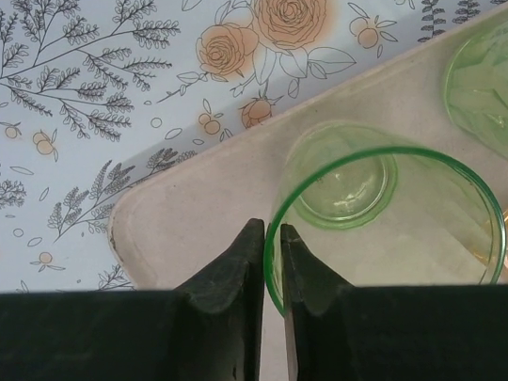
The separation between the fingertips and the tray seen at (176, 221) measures 9.5 centimetres.
